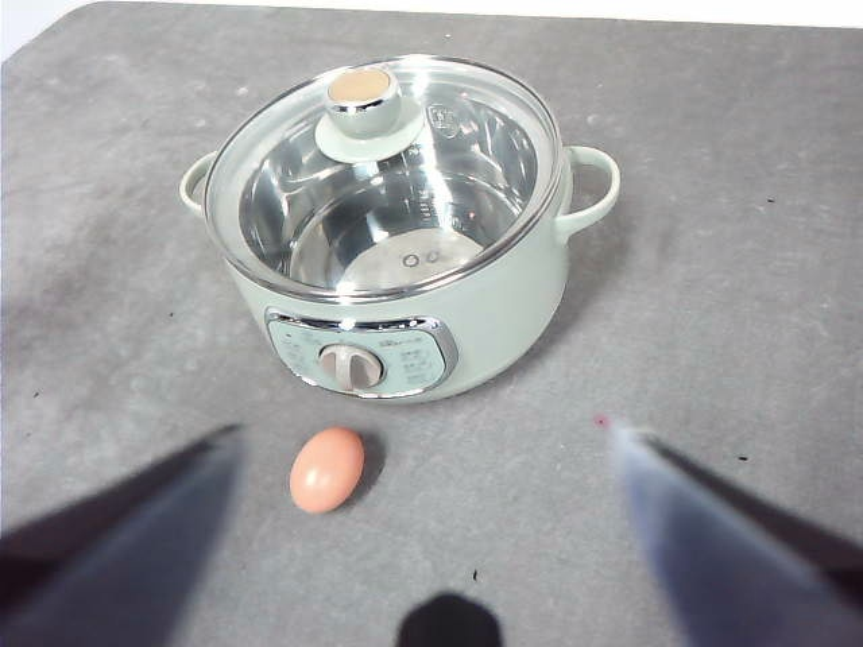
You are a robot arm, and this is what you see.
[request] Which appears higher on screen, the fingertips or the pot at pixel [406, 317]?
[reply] the pot at pixel [406, 317]
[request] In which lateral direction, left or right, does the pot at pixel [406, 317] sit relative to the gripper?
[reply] left
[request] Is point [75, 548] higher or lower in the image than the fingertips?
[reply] lower
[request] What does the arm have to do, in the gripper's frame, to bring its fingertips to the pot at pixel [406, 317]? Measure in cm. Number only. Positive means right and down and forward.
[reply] [-2.0, 5.0, 20.7]
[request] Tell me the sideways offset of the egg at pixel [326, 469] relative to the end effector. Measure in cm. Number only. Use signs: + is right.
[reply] -7.3
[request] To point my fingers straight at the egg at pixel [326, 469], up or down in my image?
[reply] down
